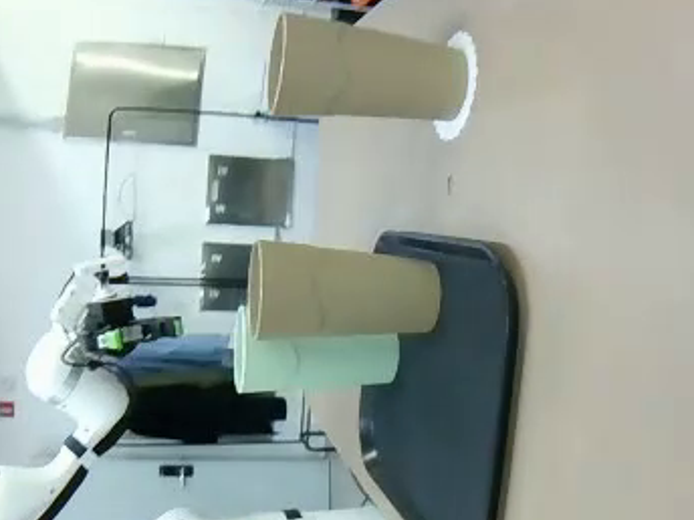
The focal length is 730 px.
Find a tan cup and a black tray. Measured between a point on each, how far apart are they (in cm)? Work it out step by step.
Tan cup: at (309, 291), depth ≈ 58.1 cm
Black tray: at (434, 428), depth ≈ 62.4 cm
Difference in the image plane ≈ 15.3 cm
Depth difference = 62.4 - 58.1 = 4.3 cm
Straight-line distance = sqrt(difference in the image plane^2 + depth difference^2) = sqrt(15.3^2 + 4.3^2) = 15.9 cm
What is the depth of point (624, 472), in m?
0.37
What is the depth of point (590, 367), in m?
0.41
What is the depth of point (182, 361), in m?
4.21
